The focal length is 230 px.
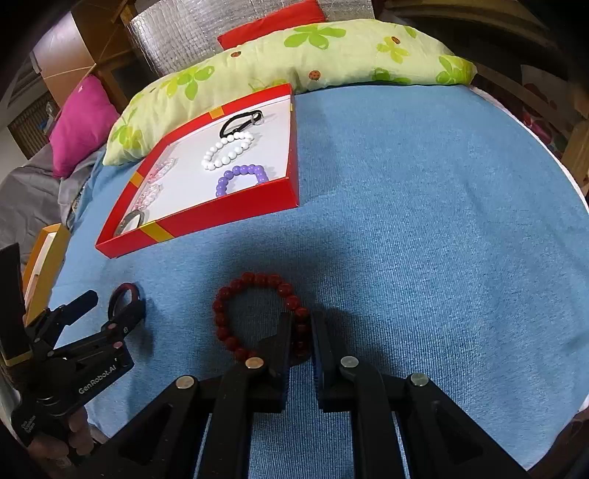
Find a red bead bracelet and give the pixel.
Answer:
[236,294]

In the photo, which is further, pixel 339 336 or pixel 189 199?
pixel 189 199

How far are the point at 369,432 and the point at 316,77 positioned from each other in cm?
40.4

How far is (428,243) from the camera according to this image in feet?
0.421

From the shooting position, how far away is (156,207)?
237 millimetres

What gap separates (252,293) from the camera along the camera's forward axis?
5.66 inches

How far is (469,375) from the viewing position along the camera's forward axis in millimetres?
85

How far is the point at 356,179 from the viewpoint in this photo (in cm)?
17.3

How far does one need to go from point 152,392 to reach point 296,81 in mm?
435

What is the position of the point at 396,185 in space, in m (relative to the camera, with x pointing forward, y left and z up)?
(0.160, -0.077, 0.058)

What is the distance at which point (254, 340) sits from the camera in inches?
5.03

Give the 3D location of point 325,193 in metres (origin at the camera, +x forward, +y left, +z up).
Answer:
(0.172, -0.021, 0.052)

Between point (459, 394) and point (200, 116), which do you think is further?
point (200, 116)

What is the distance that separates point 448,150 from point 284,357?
0.228 meters

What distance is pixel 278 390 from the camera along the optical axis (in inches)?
2.63

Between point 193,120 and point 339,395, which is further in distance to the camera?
point 193,120

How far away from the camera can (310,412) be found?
101mm

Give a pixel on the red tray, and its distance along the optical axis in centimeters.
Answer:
[205,225], 18.3 centimeters

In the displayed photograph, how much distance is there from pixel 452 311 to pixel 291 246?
111 mm
